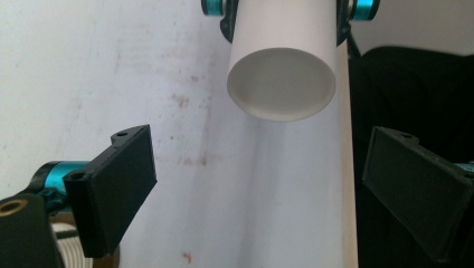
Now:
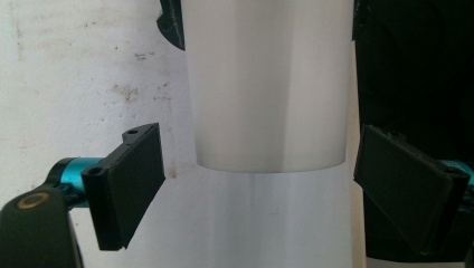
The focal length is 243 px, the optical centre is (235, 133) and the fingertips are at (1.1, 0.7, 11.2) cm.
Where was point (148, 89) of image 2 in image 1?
[196, 100]
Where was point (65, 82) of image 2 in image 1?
[140, 89]
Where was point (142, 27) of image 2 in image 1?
[200, 60]
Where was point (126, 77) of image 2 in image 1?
[183, 90]
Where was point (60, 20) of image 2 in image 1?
[147, 52]
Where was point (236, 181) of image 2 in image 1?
[251, 172]
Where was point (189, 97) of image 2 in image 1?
[224, 108]
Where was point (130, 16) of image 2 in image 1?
[192, 53]
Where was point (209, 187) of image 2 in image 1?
[229, 175]
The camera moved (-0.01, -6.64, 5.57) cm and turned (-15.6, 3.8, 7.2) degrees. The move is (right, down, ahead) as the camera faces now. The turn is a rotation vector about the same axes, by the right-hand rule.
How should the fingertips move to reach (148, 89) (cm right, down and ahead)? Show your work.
In image 1: (196, 100)
Lens distortion: small
Without the rotation = (196, 100) rotated by (15.6, -3.8, -7.2) degrees = (167, 34)
Shift in y = 34 - 89 = -55 px
Pixels from centre = 34 - 133 = -99 px
Depth = (focal length · move down - pixels from centre · move ahead) / shift = (243 · (-6.64) - (-99) · 5.57) / (-55) = (-1613.52 - (-551.43)) / (-55) = -1062.09 / (-55) = 19.3 cm
Right of the camera = (x - centre x) · depth / focal length = (148 - 235) · 19.3 / 243 = -6.9 cm
Down from the camera = (y - centre y) · depth / focal length = (89 - 133) · 19.3 / 243 = -3.5 cm
From the fingertips = (right, down, depth) - fingertips = (-6.9, -3.5, 19.3) - (1.1, 0.7, 11.2) = (-8.0, -4.2, 8.1) cm
Between the fingers? no
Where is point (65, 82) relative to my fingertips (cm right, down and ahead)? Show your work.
In image 1: (140, 89)
Lens distortion: small
Without the rotation = (140, 89) rotated by (15.6, -3.8, -7.2) degrees = (102, 28)
Shift in y = 28 - 82 = -54 px
Pixels from centre = 28 - 133 = -105 px
Depth = (focal length · move down - pixels from centre · move ahead) / shift = (243 · (-6.64) - (-105) · 5.57) / (-54) = (-1613.52 - (-584.85)) / (-54) = -1028.67 / (-54) = 19.0 cm
Right of the camera ≈ -13.5 cm
Down from the camera ≈ -4.0 cm
From the fingertips = (right, down, depth) - fingertips = (-13.5, -4.0, 19.0) - (1.1, 0.7, 11.2) = (-14.6, -4.7, 7.8) cm
Between the fingers? no
